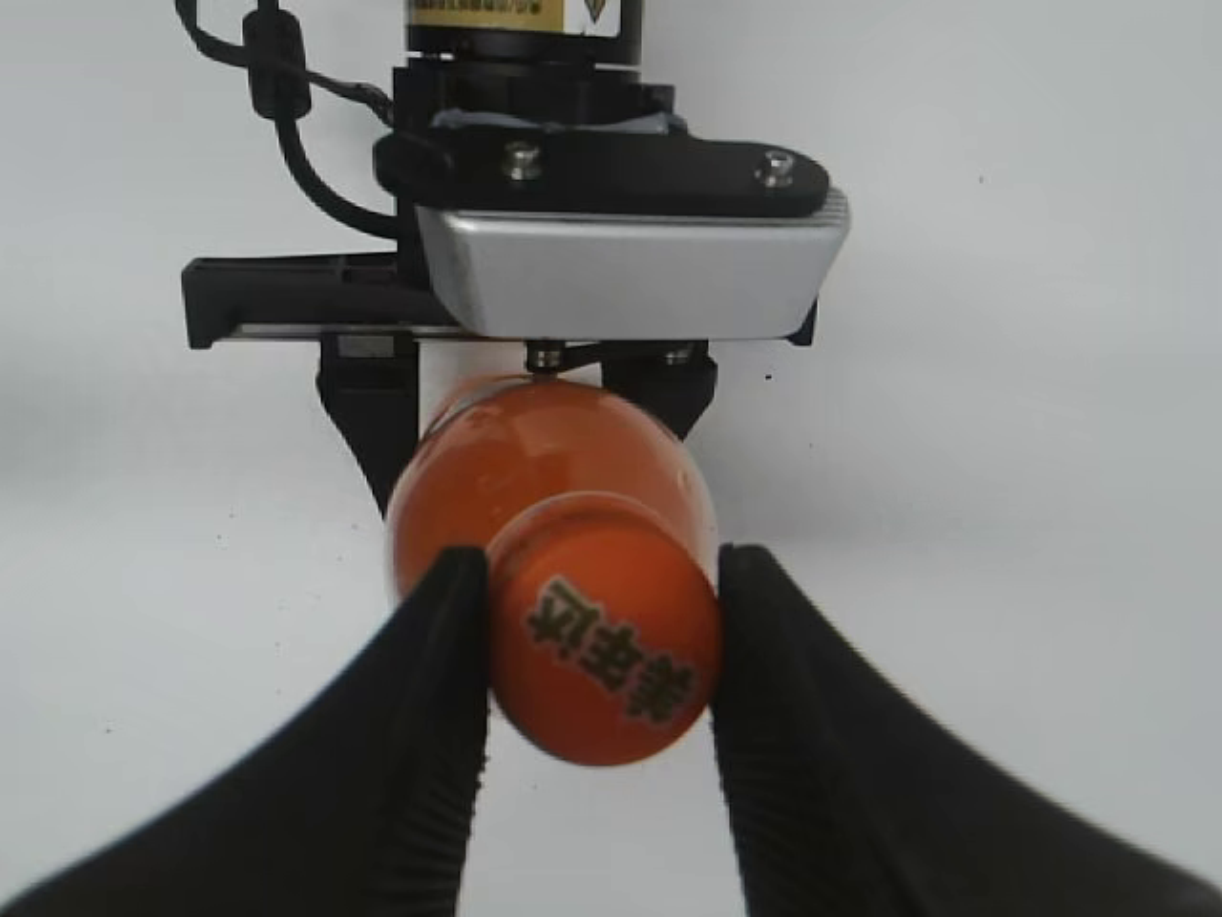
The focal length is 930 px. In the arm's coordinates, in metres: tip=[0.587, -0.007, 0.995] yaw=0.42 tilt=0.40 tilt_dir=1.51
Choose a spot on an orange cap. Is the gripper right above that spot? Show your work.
Orange cap: pixel (602, 656)
Going straight down, the gripper lands at: (606, 622)
Offset right in the image ≈ -0.004 m
Offset up in the image ≈ 0.001 m
Image right, in the arm's axes = (cos(yaw), sin(yaw)) = (cos(0.42), sin(0.42)) = (0.913, 0.408)
Image up, in the arm's axes = (-sin(yaw), cos(yaw)) = (-0.408, 0.913)
Move = offset right × image right + offset up × image up = -0.004 × (0.913, 0.408) + 0.001 × (-0.408, 0.913) = (-0.004, -0.001) m
Goal = tip + move = (0.587, -0.007) + (-0.004, -0.001) = (0.583, -0.008) m
Length of the move = √((-0.004)² + (-0.001)²) = 0.004 m
Lined up (within 0.02 m)? 0.004 < 0.02, so yes
